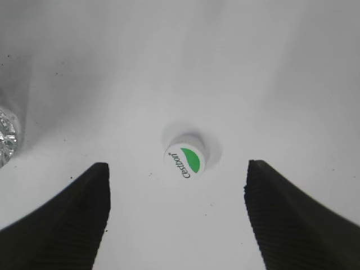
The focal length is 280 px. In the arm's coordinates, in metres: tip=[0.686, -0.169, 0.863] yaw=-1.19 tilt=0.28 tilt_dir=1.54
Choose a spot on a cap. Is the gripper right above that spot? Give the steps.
Cap: at (185, 159)
Where the gripper would land: (205, 123)
Offset right in the picture ≈ -0.015 m
Offset up in the picture ≈ -0.030 m
Picture right, in the arm's axes = (cos(yaw), sin(yaw)) = (cos(-1.19), sin(-1.19)) = (0.372, -0.928)
Picture up, in the arm's axes = (-sin(yaw), cos(yaw)) = (0.928, 0.372)
Move = offset right × picture right + offset up × picture up = -0.015 × (0.372, -0.928) + (-0.030) × (0.928, 0.372) = (-0.033, 0.003) m
Goal = tip + move = (0.686, -0.169) + (-0.033, 0.003) = (0.653, -0.166) m
Length of the move = √((-0.033)² + 0.003²) = 0.033 m
Lined up (within 0.02 m)? 0.033 ≥ 0.02, so no
